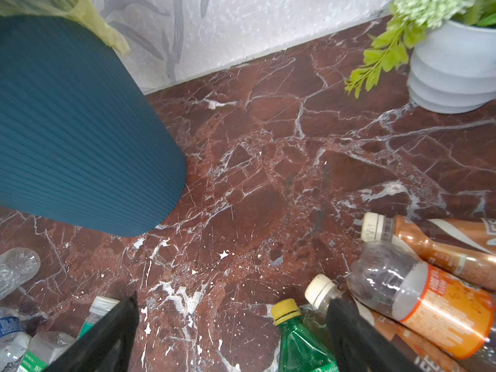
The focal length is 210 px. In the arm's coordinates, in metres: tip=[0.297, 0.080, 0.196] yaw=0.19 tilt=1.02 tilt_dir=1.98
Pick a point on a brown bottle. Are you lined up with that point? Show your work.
Brown bottle: pixel (470, 251)
Going straight down, the gripper lands at: (279, 311)
Error right in the picture ≈ 0.170 m
Error up in the picture ≈ 0.044 m
Picture right, in the arm's axes = (cos(yaw), sin(yaw)) = (cos(0.19), sin(0.19)) = (0.982, 0.189)
Picture up, in the arm's axes = (-sin(yaw), cos(yaw)) = (-0.189, 0.982)
Move = error right × picture right + error up × picture up = 0.170 × (0.982, 0.189) + 0.044 × (-0.189, 0.982) = (0.159, 0.075) m
Goal = tip + move = (0.297, 0.080) + (0.159, 0.075) = (0.456, 0.155) m
Length of the move = √(0.159² + 0.075²) = 0.176 m
Lined up (within 0.02 m)? 0.176 ≥ 0.02, so no
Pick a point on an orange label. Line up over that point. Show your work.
Orange label: pixel (428, 299)
Going straight down, the gripper lands at: (279, 311)
Error right in the picture ≈ 0.125 m
Error up in the picture ≈ 0.009 m
Picture right, in the arm's axes = (cos(yaw), sin(yaw)) = (cos(0.19), sin(0.19)) = (0.982, 0.189)
Picture up, in the arm's axes = (-sin(yaw), cos(yaw)) = (-0.189, 0.982)
Move = error right × picture right + error up × picture up = 0.125 × (0.982, 0.189) + 0.009 × (-0.189, 0.982) = (0.121, 0.032) m
Goal = tip + move = (0.297, 0.080) + (0.121, 0.032) = (0.418, 0.112) m
Length of the move = √(0.121² + 0.032²) = 0.125 m
Lined up already (within 0.02 m)? 0.125 ≥ 0.02, so no
